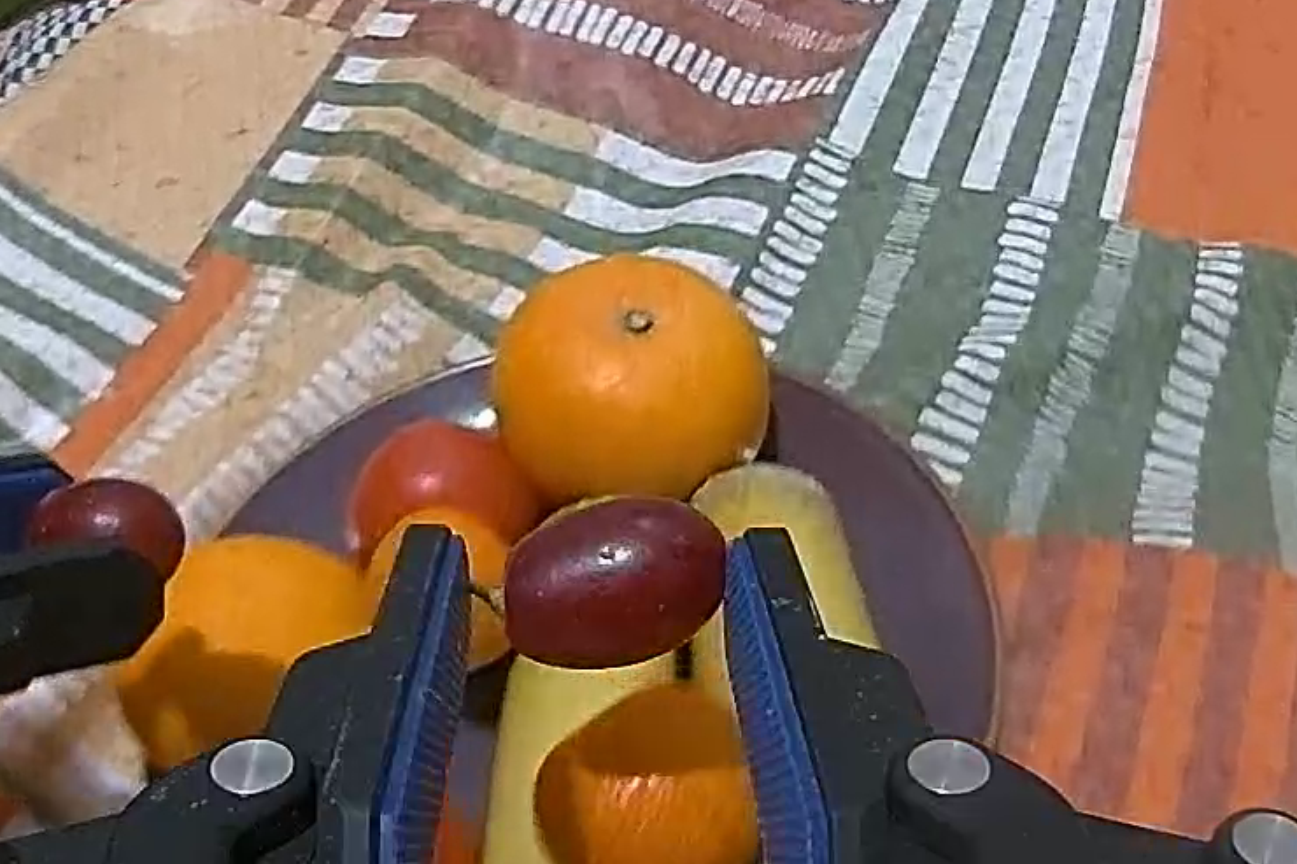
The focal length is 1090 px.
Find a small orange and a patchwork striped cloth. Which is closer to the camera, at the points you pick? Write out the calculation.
Small orange: at (631, 377), depth: about 23.9 cm
Patchwork striped cloth: at (1138, 148), depth: about 32.8 cm
Compare the depths: 23.9 < 32.8
Closer: small orange
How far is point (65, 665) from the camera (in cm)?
12.3
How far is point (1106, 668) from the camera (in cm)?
21.1
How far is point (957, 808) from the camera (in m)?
0.07
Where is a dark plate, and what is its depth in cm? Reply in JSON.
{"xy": [924, 582], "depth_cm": 22.6}
